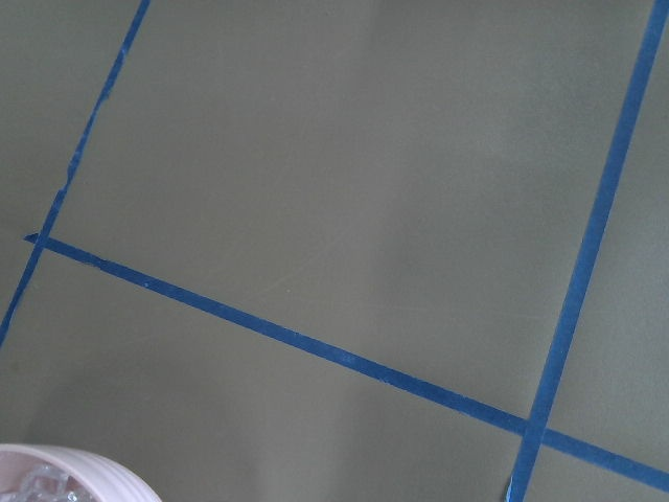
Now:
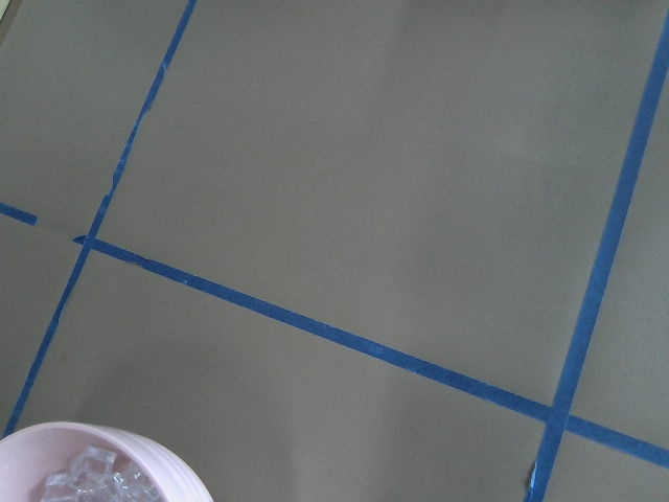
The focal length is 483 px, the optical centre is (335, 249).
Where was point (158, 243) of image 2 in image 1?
[116, 242]
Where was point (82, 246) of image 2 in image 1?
[34, 245]
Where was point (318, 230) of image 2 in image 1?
[287, 232]
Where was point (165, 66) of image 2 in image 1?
[125, 51]
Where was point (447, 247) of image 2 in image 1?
[423, 251]
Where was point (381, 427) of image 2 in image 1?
[352, 440]
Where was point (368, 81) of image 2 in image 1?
[341, 73]
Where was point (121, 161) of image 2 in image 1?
[77, 154]
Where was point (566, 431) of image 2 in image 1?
[542, 445]
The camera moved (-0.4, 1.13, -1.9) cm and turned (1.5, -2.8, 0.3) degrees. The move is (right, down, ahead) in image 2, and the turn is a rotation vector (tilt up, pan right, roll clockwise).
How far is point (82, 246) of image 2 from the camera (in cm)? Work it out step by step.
Same point in image 1: (34, 245)
Lens distortion: small
With the camera's turn undone = (34, 245) rotated by (-1.5, 2.8, -0.3) degrees = (66, 259)
Parallax in x = 66 - 82 = -16 px
Pixels from centre = 66 - 335 = -269 px
Depth = (focal length * move right - pixels from centre * move ahead) / parallax = (483 * (-0.4) - (-269) * (-1.9)) / (-16) = (-193.2 - 511.1) / (-16) = -704.3 / (-16) = 44.0 cm
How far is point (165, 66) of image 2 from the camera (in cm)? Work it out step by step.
Same point in image 1: (125, 51)
Lens distortion: small
With the camera's turn undone = (125, 51) rotated by (-1.5, 2.8, -0.3) degrees = (153, 70)
Parallax in x = 153 - 165 = -12 px
Pixels from centre = 153 - 335 = -182 px
Depth = (focal length * move right - pixels from centre * move ahead) / parallax = (483 * (-0.4) - (-182) * (-1.9)) / (-12) = (-193.2 - 345.8) / (-12) = -539 / (-12) = 44.9 cm
